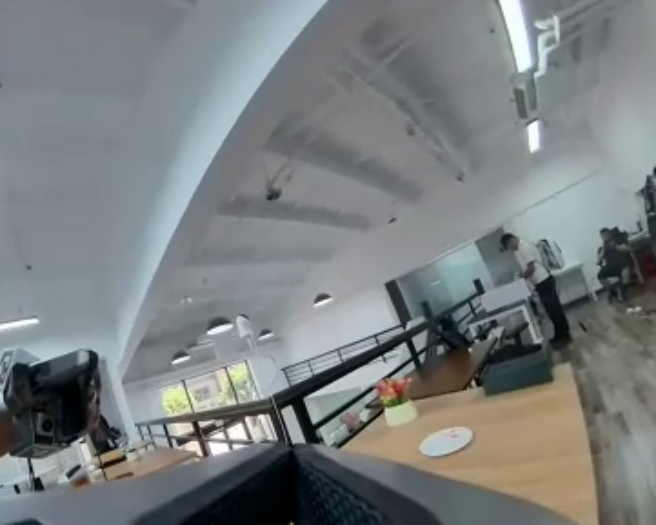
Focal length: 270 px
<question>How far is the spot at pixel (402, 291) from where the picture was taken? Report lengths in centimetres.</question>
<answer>837.3 centimetres, roughly.</answer>
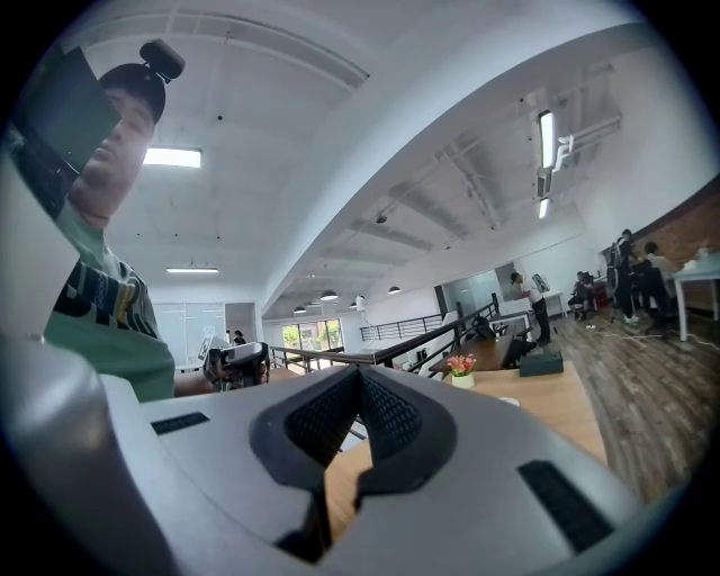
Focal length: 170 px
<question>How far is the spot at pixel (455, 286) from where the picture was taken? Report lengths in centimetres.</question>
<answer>740.2 centimetres, roughly.</answer>
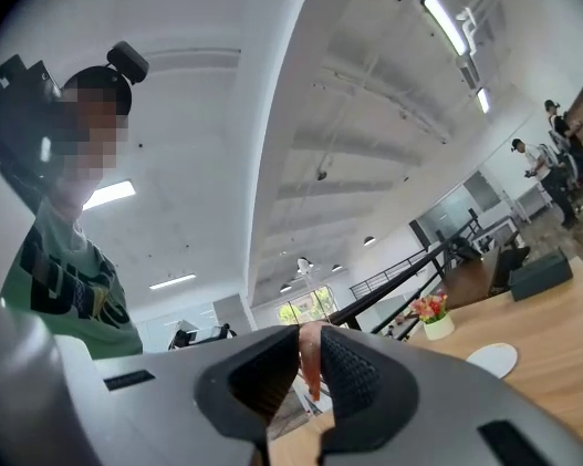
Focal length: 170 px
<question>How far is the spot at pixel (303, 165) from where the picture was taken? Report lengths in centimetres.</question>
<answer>351.6 centimetres, roughly.</answer>
